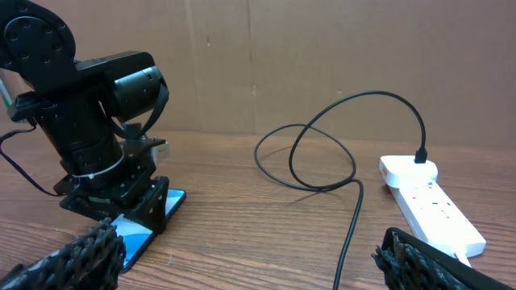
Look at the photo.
<question>To carry something from the phone at 133,239 over to the socket at 435,211, which direction in the camera image does the arm travel, right or left?</question>
<answer>right</answer>
<question>Scanning the image right to left, which of the phone at 133,239 or the socket at 435,211 would the arm reach last?</question>
<answer>the phone</answer>
